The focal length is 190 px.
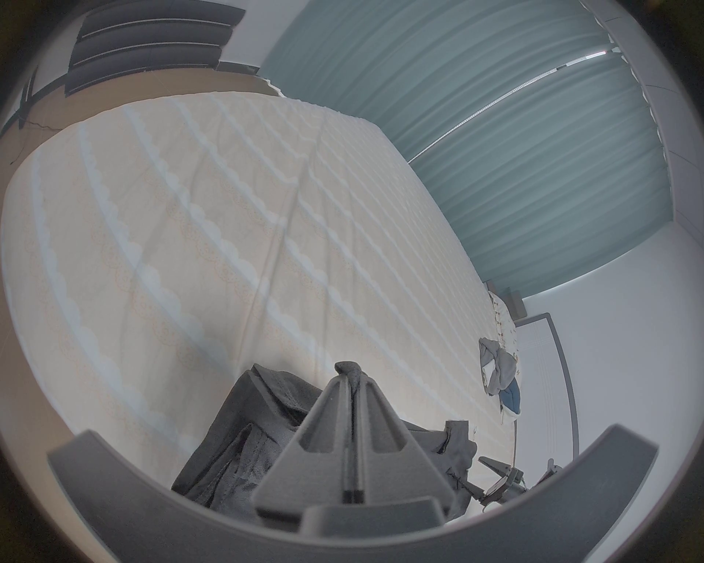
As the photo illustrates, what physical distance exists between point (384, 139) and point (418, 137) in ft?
1.497

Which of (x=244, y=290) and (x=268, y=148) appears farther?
(x=268, y=148)

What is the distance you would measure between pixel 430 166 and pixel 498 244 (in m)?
0.914

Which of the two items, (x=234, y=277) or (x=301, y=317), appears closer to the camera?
(x=234, y=277)

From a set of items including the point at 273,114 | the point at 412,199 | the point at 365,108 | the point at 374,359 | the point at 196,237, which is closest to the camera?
the point at 196,237

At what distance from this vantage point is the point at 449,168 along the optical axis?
120.6 cm

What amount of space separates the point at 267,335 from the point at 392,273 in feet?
0.901

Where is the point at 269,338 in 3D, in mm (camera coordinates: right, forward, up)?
(-80, 175, -56)

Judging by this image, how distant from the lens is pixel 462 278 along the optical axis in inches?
32.71

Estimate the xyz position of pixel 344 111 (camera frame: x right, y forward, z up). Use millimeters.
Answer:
(-46, 1193, 1350)

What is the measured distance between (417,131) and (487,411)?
5.606 ft

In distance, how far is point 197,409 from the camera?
0.351ft

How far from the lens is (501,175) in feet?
3.550

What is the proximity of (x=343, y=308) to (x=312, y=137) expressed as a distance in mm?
402

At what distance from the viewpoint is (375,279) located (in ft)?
1.094

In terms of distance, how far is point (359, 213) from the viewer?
14.91 inches

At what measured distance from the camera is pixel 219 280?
0.160 meters

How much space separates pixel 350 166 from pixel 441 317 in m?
0.466

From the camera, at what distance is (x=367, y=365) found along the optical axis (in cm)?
25.0

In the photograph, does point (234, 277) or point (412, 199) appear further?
point (412, 199)

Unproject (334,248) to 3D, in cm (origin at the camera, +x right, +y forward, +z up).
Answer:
(-2.5, 29.0, 5.1)

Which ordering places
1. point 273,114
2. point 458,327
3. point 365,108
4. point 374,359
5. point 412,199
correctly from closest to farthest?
point 374,359
point 273,114
point 458,327
point 412,199
point 365,108

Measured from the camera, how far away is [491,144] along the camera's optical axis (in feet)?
3.231
